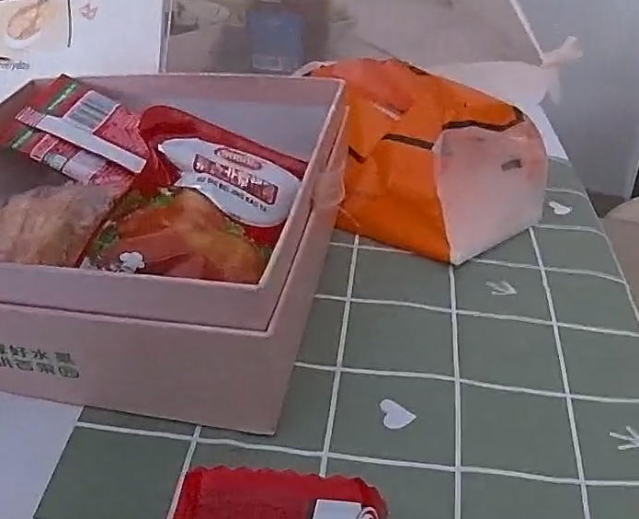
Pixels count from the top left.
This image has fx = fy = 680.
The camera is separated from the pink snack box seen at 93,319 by 22.8 centimetres.
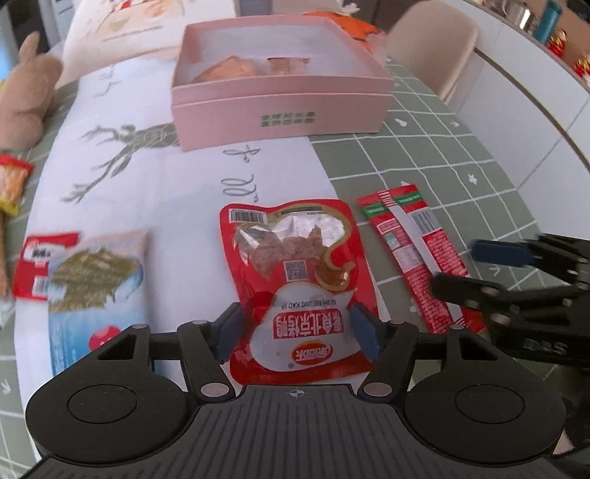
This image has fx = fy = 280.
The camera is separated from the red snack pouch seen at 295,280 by 14.4 centimetres.
